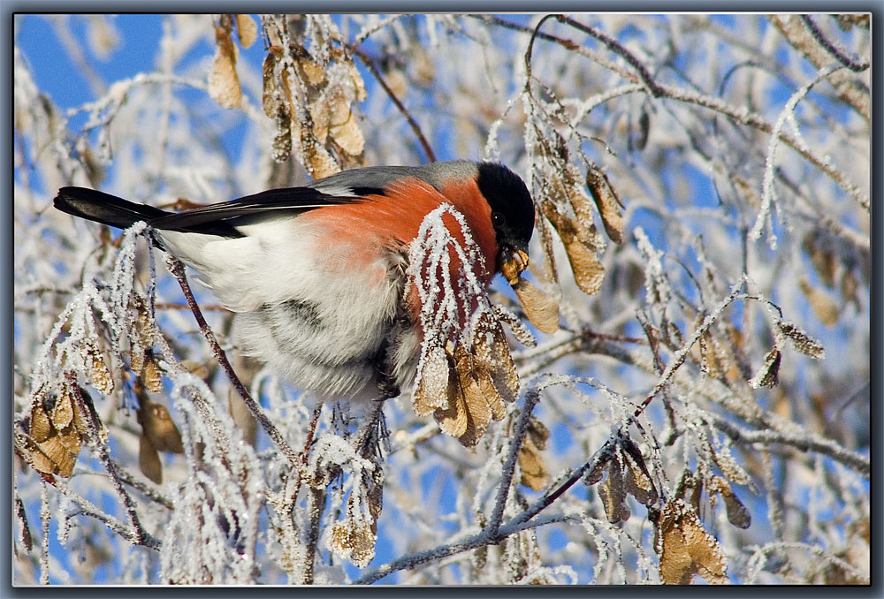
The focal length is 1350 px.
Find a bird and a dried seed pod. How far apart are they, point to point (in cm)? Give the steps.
Bird: at (332, 262), depth ~ 43.1 cm
Dried seed pod: at (576, 251), depth ~ 43.6 cm
Offset in the image plane ~ 7.8 cm
Depth offset = 43.6 - 43.1 = 0.5 cm
Straight-line distance = sqrt(offset in the image plane**2 + depth offset**2) = sqrt(7.8**2 + 0.5**2) = 7.8 cm
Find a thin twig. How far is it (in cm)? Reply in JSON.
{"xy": [228, 367], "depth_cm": 39.7}
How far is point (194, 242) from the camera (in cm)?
44.8
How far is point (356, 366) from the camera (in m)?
0.447
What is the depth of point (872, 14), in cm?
48.5
